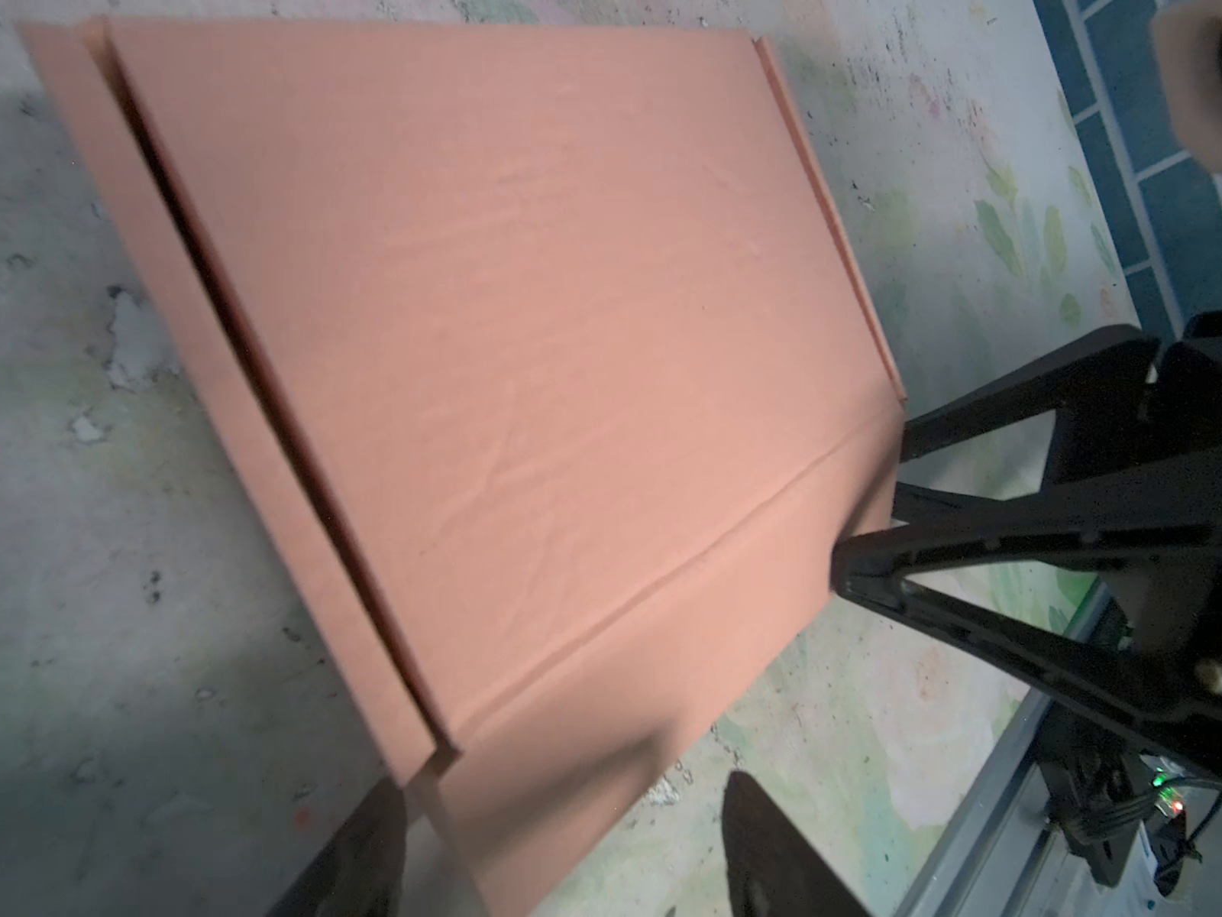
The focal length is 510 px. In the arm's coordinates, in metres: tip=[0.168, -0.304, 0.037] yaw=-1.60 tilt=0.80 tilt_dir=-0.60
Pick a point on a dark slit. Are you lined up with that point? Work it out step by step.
Dark slit: at (295, 443)
Going straight down, the gripper lands at: (555, 799)
Offset right in the image ~ -0.048 m
Offset up in the image ~ 0.054 m
Image right, in the arm's axes = (cos(yaw), sin(yaw)) = (cos(-1.60), sin(-1.60)) = (-0.029, -1.000)
Image up, in the arm's axes = (-sin(yaw), cos(yaw)) = (1.000, -0.029)
Move = offset right * image right + offset up * image up = -0.048 * (-0.029, -1.000) + 0.054 * (1.000, -0.029) = (0.055, 0.046) m
Goal = tip + move = (0.168, -0.304) + (0.055, 0.046) = (0.223, -0.258) m
Distance to move = sqrt(0.055**2 + 0.046**2) = 0.072 m
Lined up (within 0.02 m)? 0.072 >= 0.02, so no
